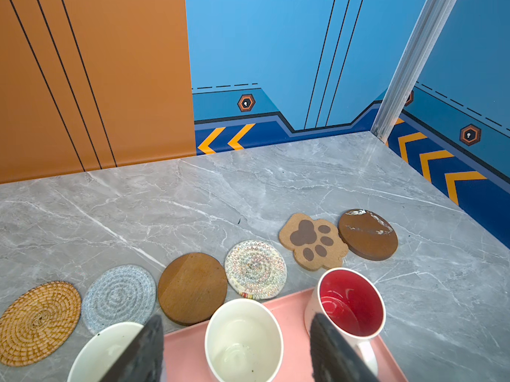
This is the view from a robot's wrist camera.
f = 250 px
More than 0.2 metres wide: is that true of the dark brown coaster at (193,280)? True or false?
false
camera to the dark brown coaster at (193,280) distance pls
It's 0.403 metres away.
